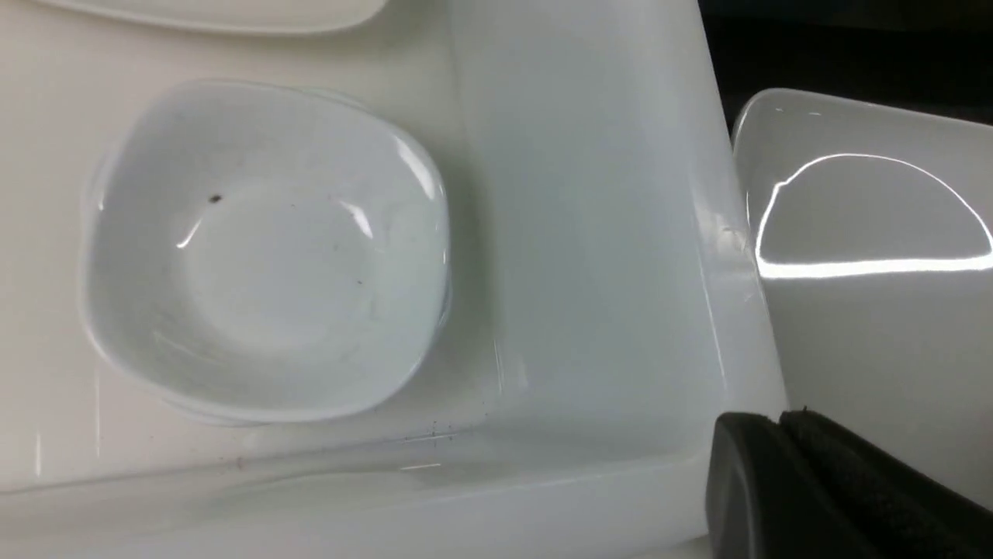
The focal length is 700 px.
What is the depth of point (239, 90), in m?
0.267
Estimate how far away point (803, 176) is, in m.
0.399
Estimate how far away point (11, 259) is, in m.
0.264
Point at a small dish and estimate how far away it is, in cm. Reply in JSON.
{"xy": [264, 248], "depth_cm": 28.4}
